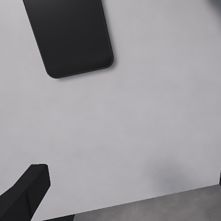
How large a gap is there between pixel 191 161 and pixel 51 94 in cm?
19.8

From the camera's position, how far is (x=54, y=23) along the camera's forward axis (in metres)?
0.22

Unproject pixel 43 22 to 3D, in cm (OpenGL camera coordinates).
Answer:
(-6.8, 9.1, -22.3)

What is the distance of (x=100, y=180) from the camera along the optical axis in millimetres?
291

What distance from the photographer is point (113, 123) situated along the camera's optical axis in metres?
0.26

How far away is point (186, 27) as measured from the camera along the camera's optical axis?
0.22m

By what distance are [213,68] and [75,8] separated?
0.538 feet

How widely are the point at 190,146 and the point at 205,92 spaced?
0.240 feet

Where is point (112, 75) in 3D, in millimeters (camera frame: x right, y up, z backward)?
(3, 40, -244)

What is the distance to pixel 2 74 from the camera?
0.25 m

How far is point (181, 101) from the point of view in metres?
0.25

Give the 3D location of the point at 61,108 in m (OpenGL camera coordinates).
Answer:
(-0.058, 0.003, -0.261)

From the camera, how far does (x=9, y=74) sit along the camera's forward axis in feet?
0.83

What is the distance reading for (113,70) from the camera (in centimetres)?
24.2

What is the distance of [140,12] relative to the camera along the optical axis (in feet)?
0.72
